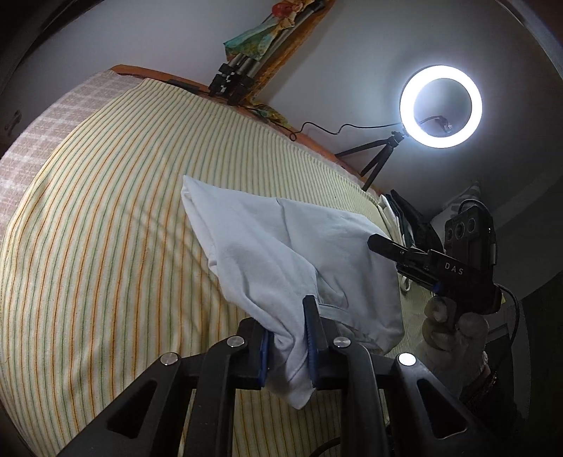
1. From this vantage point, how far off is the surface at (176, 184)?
Estimated at 20.7 cm.
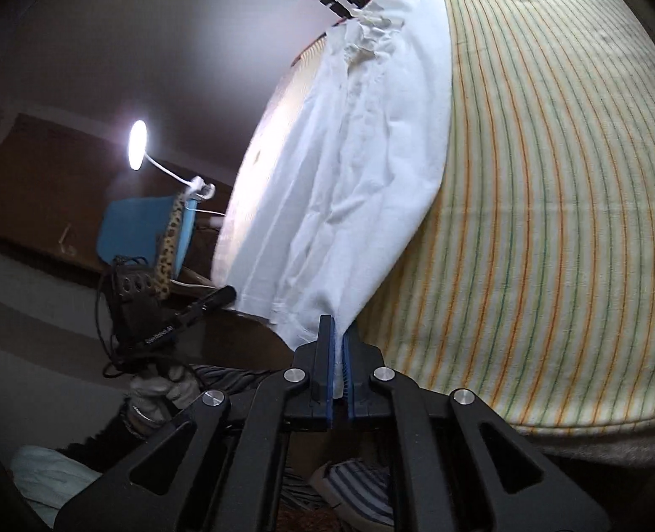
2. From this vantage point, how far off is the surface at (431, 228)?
Estimated at 14.4 cm.
